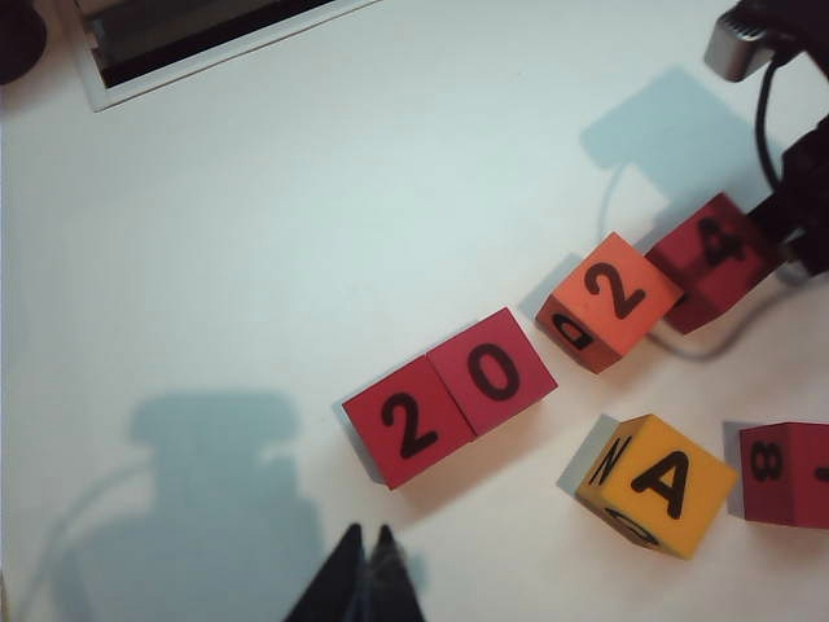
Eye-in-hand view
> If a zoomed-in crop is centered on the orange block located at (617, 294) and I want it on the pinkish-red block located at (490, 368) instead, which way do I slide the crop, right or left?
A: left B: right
A
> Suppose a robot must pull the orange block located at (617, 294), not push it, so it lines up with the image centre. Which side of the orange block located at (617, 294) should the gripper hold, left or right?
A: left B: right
A
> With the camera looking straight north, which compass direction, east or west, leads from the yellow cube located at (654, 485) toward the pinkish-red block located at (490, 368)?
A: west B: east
A
